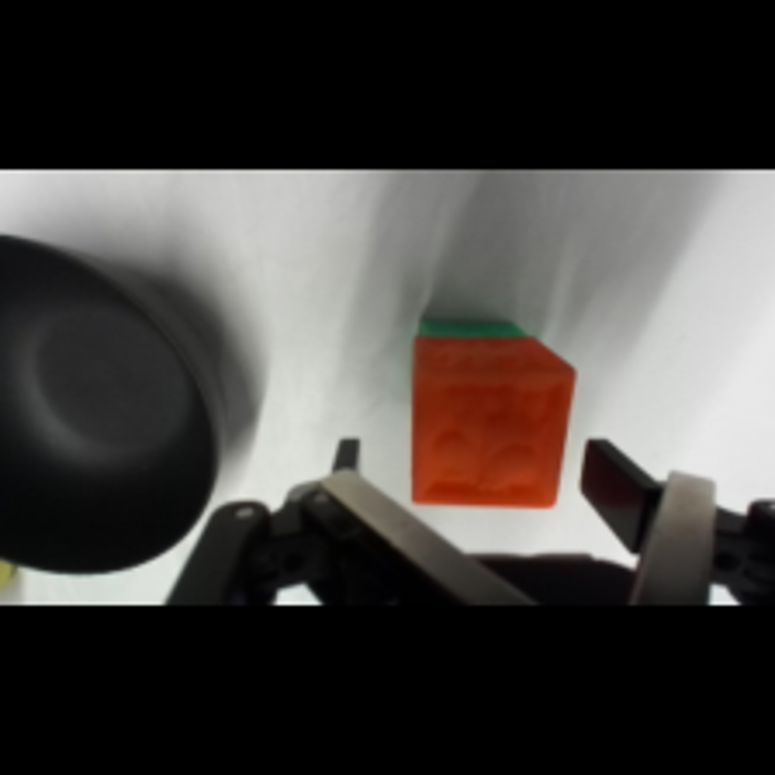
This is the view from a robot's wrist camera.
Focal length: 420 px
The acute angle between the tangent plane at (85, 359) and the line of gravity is 89°.
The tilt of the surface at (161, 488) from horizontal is 57°.
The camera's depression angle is 70°.
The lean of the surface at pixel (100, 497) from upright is 28°.
